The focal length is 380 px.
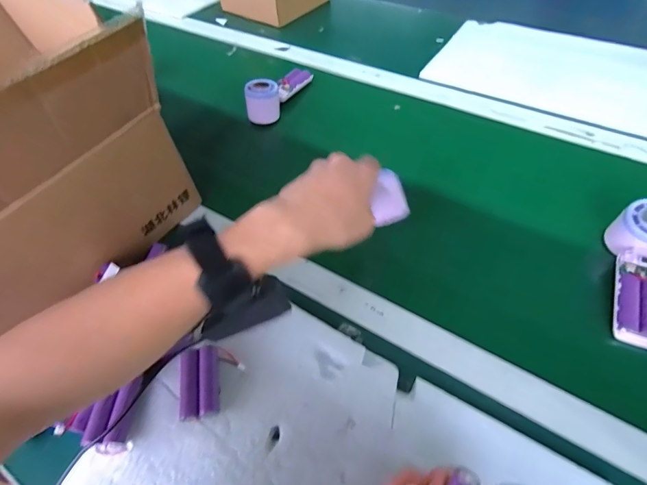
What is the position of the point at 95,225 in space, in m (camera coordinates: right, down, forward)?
(-0.247, -0.018, 0.413)

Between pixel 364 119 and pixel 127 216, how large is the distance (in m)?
0.423

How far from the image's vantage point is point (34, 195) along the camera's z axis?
1.117 feet

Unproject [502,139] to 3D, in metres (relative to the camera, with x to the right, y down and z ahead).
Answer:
(0.275, -0.159, 0.585)

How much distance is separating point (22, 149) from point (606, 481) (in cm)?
54.7

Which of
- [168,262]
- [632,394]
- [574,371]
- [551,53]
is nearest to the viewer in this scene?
[168,262]

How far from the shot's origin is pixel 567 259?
510 millimetres

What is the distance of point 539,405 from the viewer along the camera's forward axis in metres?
0.376

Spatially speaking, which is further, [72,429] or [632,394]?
[632,394]

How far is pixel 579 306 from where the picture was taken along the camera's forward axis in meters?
0.482

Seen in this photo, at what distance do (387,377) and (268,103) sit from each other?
48.1 centimetres

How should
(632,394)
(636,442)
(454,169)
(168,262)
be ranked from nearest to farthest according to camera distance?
(168,262) < (636,442) < (632,394) < (454,169)

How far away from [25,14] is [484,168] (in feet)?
2.181

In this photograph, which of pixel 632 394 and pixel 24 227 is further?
pixel 632 394

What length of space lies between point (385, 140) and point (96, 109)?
43.8 cm

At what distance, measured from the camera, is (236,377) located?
38.2 cm

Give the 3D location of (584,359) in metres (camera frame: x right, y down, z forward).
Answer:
(0.311, 0.139, 0.454)

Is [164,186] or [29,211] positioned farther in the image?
[164,186]

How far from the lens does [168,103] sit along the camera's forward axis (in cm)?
54.4

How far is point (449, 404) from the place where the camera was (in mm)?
361

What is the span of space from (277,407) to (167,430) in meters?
0.104

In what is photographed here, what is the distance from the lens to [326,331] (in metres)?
0.408

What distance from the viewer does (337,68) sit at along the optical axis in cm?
75.0
